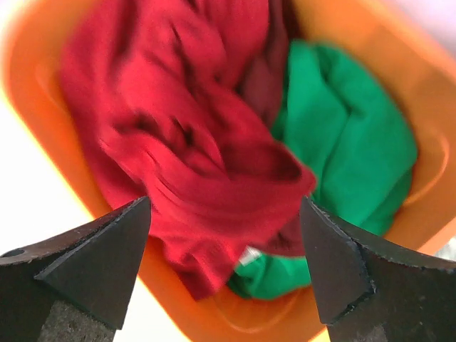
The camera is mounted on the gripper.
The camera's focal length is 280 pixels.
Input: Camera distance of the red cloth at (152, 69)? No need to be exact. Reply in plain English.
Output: Roughly 194 mm from the viewpoint.
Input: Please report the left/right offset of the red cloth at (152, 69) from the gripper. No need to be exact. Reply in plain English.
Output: Roughly 52 mm to the left for the red cloth at (152, 69).
